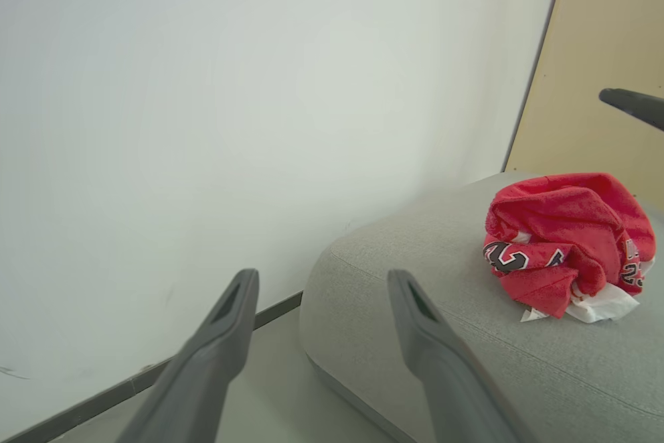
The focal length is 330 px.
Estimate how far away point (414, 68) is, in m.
0.997
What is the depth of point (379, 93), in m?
0.923
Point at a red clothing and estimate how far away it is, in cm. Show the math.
Pixel: (572, 213)
Opposite edges: (491, 264), (646, 217)
Size in the image = √((646 − 491)² + (264 − 217)²) = 162 px
Actual size ≈ 19.2 cm
Depth = focal length × actual size ÷ size in the image = 330 × 19.2 ÷ 162 = 39.1 cm
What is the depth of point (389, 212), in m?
1.212
